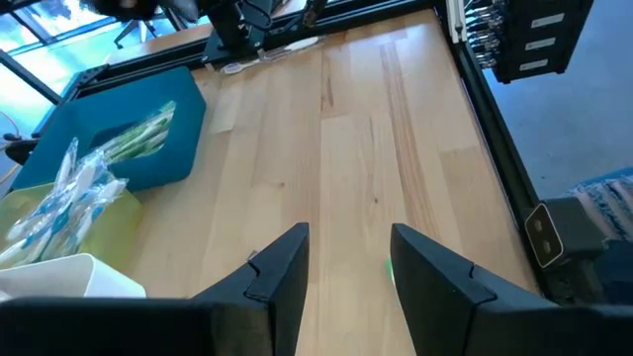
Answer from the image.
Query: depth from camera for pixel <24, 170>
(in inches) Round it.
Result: The depth is 19in.
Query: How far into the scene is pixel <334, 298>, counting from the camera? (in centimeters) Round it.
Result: It's roughly 31cm from the lens.
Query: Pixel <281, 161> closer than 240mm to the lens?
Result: No
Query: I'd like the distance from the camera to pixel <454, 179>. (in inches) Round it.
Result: The camera is 14in from pixel <454, 179>.
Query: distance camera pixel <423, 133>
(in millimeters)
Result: It's 390mm away.
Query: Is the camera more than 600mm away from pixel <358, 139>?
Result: No
